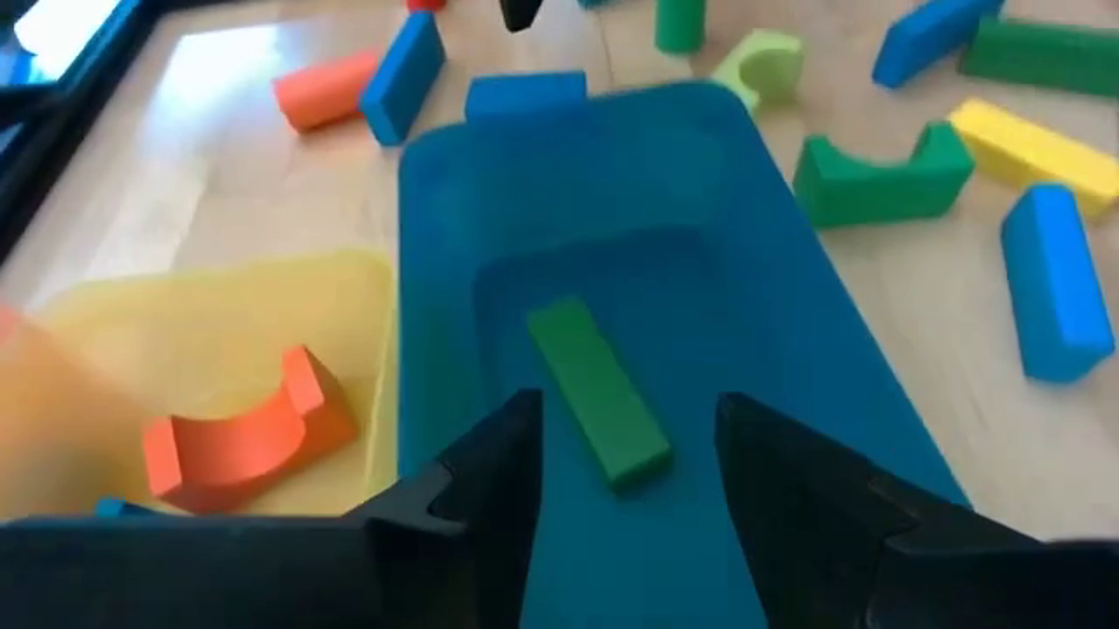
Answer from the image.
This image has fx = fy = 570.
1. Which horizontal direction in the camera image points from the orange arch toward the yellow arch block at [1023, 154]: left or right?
Right.
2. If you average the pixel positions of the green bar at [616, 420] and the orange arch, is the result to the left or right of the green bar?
Left.
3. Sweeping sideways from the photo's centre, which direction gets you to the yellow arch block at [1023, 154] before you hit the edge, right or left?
Right.
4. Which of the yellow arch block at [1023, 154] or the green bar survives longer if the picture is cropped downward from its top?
The green bar.
